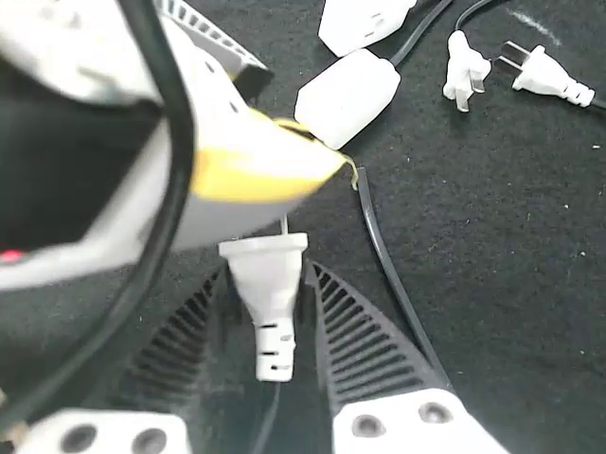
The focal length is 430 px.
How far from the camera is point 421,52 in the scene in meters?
0.240

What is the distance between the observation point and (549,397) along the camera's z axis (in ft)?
0.582

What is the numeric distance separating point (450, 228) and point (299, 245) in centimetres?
10.9

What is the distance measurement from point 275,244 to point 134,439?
61mm

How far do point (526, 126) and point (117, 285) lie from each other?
0.216 metres

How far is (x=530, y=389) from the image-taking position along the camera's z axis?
17.8 cm

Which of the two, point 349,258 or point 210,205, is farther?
point 349,258

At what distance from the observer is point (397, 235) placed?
0.200m

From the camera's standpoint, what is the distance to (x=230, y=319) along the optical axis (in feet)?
0.368

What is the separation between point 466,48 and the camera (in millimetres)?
229

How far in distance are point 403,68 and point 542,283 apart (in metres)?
0.130

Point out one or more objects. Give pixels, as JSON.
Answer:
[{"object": "black cable", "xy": [388, 274]}]

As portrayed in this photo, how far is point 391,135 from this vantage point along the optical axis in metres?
0.220

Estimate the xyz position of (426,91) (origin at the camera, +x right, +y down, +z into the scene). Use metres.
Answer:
(0.069, -0.070, 0.231)

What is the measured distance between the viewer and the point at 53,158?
0.055 meters

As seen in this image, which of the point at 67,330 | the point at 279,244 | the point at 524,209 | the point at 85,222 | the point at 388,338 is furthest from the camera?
the point at 524,209

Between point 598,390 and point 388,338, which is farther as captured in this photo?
point 598,390

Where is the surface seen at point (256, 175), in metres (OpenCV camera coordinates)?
(-0.008, -0.008, 0.078)
